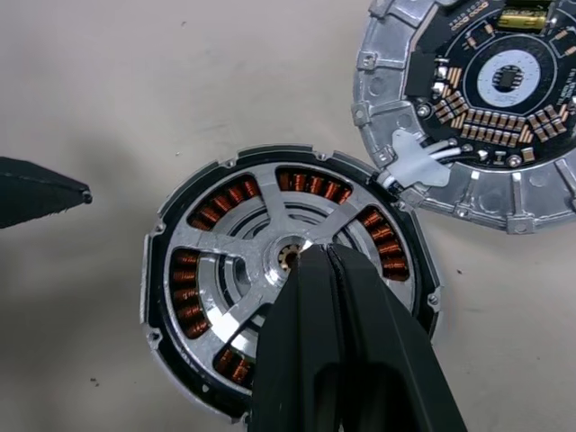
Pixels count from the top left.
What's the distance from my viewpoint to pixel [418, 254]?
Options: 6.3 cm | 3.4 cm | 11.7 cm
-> 11.7 cm
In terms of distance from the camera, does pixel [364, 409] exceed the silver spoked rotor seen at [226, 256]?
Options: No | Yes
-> No
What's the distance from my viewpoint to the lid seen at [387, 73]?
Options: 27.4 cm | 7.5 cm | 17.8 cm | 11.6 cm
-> 11.6 cm
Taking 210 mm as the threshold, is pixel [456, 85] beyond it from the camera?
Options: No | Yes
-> No
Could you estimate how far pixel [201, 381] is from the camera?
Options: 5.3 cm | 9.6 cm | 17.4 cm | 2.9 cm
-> 9.6 cm
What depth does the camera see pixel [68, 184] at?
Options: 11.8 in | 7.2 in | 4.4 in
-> 4.4 in
